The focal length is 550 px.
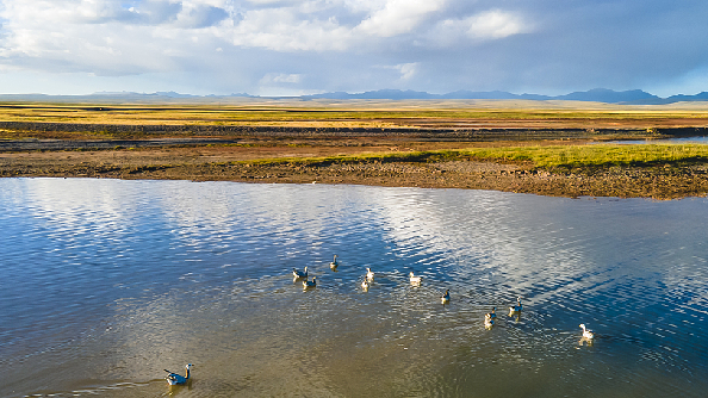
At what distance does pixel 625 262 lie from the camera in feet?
72.8

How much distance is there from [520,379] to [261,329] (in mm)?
7549

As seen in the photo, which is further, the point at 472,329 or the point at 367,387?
the point at 472,329

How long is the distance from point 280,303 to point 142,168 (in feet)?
124

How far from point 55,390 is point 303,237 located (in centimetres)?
1502

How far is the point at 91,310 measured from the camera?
18048mm

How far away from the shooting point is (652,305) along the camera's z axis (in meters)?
17.5

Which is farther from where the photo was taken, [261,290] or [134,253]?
[134,253]

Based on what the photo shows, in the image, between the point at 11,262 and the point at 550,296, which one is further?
the point at 11,262

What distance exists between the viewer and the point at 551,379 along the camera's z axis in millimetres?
13216

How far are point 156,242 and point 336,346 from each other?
1458 cm

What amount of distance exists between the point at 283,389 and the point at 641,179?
126 feet

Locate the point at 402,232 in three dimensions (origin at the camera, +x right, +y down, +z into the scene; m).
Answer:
(2.49, 1.75, 28.03)

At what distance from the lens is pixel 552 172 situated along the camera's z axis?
45942 millimetres

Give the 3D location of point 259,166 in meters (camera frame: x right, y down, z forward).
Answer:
(-9.03, -3.11, 53.07)

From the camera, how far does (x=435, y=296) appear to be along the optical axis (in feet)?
61.7

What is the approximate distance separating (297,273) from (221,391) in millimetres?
7703

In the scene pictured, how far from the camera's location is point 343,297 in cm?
1892

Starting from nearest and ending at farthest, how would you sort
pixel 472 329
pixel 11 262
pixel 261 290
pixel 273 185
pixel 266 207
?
pixel 472 329 < pixel 261 290 < pixel 11 262 < pixel 266 207 < pixel 273 185

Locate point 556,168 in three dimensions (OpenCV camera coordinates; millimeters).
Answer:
(17616, -2647, 46950)

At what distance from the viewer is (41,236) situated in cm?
2789

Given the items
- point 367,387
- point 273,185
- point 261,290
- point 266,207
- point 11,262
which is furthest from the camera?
point 273,185

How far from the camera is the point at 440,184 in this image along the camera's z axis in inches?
1708
